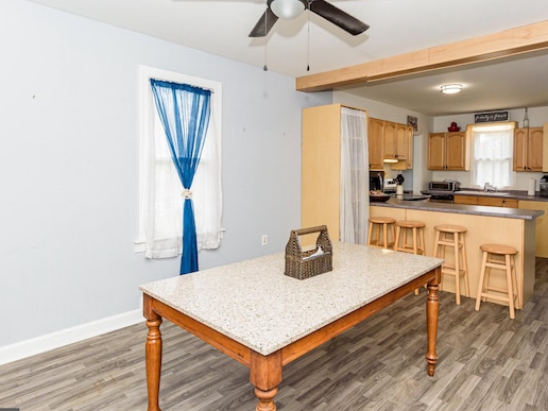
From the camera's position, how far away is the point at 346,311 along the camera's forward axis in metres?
1.56

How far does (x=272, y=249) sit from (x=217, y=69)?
2.13 meters

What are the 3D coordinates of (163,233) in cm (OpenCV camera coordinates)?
(-103, 26, 342)

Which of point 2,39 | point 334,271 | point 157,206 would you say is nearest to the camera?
point 334,271

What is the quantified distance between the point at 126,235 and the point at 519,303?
150 inches

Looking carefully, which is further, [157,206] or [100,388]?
[157,206]

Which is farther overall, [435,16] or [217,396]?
[435,16]

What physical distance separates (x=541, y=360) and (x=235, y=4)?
11.2 ft

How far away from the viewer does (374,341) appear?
2.90m

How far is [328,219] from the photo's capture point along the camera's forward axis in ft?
14.6

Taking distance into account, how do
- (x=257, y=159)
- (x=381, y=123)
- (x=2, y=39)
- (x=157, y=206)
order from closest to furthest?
(x=2, y=39)
(x=157, y=206)
(x=257, y=159)
(x=381, y=123)

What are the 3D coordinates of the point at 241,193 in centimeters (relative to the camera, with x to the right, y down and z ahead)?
(-36, -13, 406)

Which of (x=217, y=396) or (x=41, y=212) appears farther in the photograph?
(x=41, y=212)

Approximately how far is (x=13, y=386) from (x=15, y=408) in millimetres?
275

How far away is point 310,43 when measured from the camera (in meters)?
3.34

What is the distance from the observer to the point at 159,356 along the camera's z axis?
1826 millimetres

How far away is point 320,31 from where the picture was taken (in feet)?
10.1

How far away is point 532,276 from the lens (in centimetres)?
389

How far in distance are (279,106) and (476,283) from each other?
9.90 ft

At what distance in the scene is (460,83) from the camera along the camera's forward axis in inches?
188

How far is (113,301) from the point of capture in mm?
3176

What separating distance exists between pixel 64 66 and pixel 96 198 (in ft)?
3.38

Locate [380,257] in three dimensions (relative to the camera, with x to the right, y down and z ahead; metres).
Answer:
(0.73, 0.35, 2.44)
